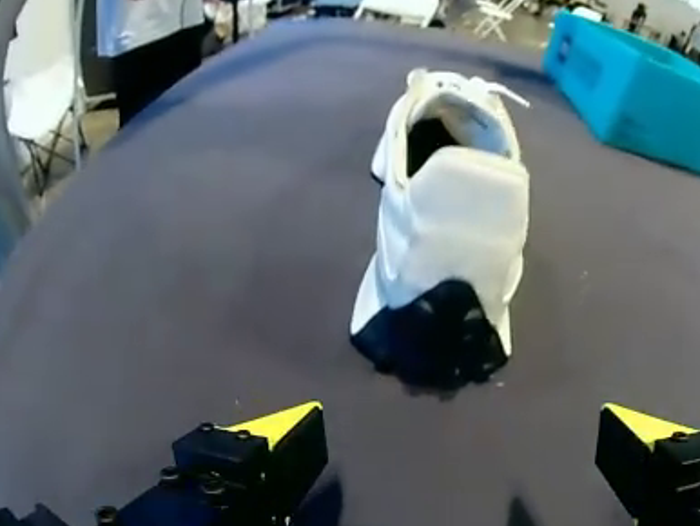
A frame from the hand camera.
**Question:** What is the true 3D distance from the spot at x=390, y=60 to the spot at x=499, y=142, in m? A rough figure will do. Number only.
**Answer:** 0.47

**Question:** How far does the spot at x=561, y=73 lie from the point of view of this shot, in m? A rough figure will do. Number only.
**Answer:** 0.54

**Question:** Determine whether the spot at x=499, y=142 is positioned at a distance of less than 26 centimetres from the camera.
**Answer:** yes

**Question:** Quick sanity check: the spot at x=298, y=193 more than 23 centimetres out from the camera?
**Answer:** yes

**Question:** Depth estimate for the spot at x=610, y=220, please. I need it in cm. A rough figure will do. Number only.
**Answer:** 29

